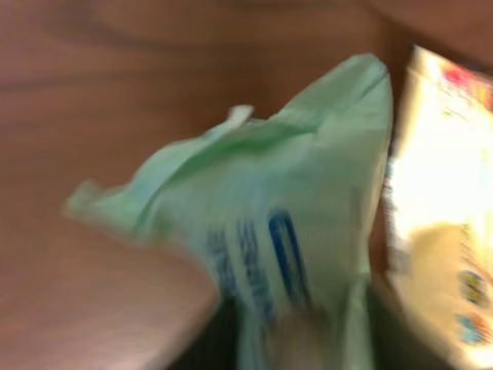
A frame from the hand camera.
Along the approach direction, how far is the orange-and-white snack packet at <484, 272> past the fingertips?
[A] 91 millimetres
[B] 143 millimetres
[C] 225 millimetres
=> A
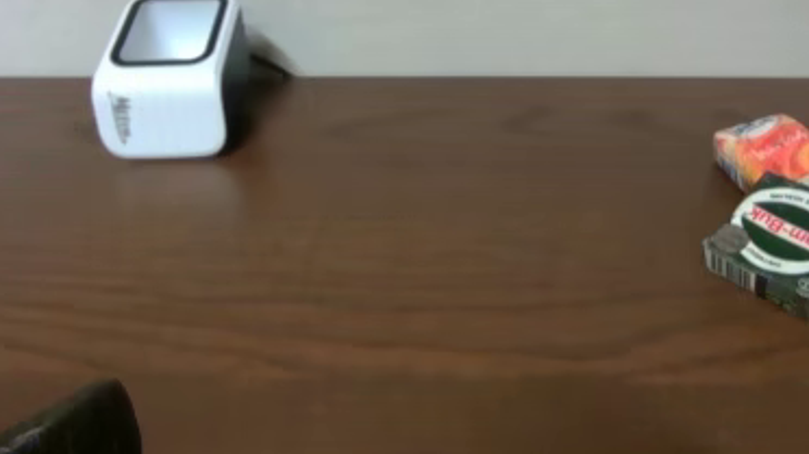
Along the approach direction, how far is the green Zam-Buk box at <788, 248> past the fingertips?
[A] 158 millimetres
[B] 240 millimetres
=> B
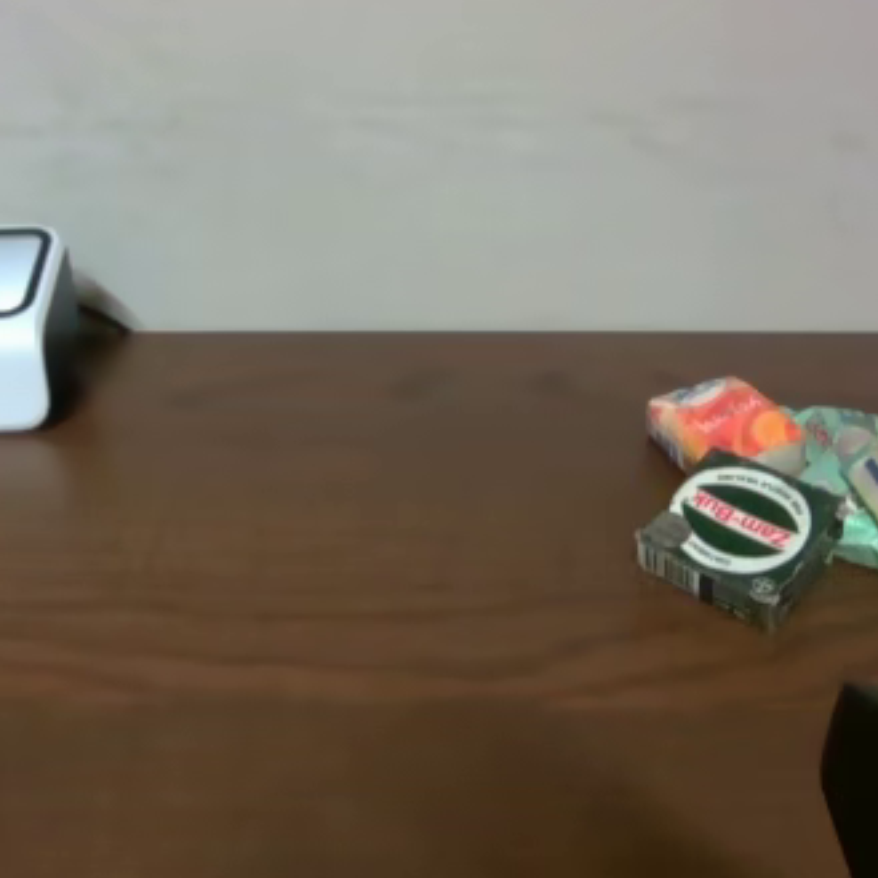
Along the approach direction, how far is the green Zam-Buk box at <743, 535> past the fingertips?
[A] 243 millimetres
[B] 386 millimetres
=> A
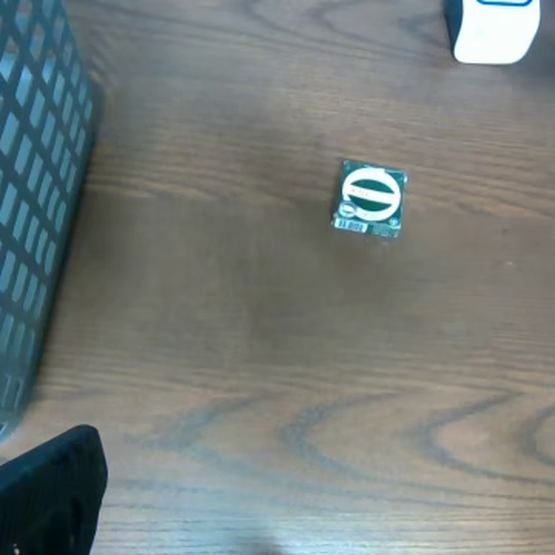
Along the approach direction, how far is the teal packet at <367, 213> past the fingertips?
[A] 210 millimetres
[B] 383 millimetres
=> B
